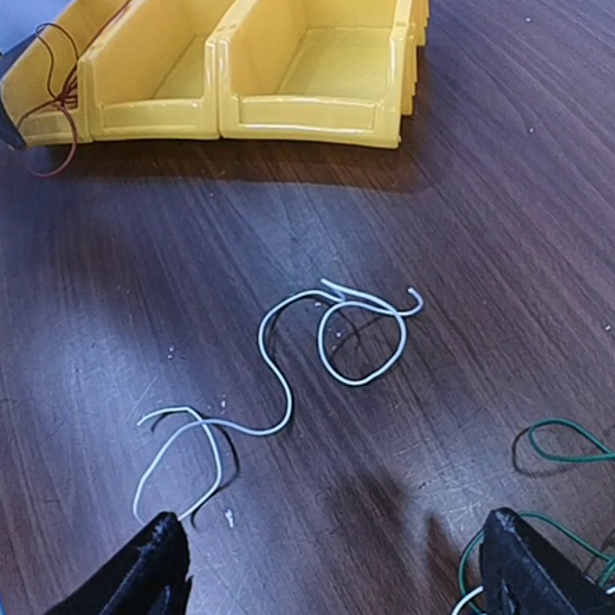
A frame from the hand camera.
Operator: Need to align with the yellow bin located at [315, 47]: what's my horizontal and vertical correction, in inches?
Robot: Move 0.5 inches left and 5.1 inches up.
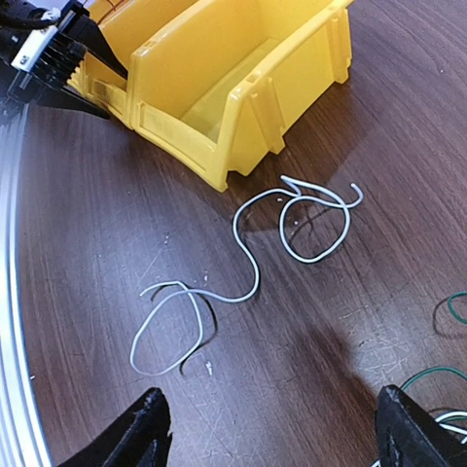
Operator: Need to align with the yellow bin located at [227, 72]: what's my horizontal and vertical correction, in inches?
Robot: Move 1.6 inches left and 4.4 inches up.
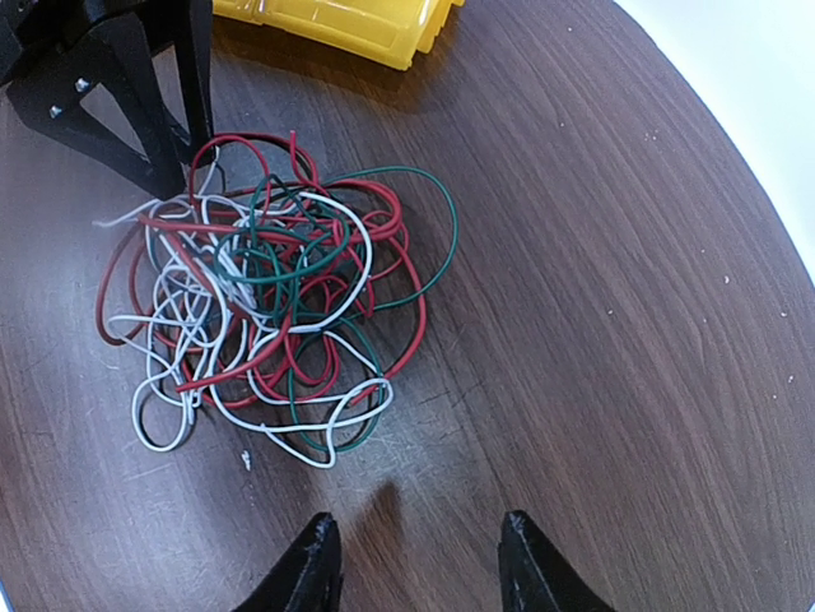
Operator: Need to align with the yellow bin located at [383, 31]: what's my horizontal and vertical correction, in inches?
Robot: Move 0.9 inches left and 6.0 inches up.
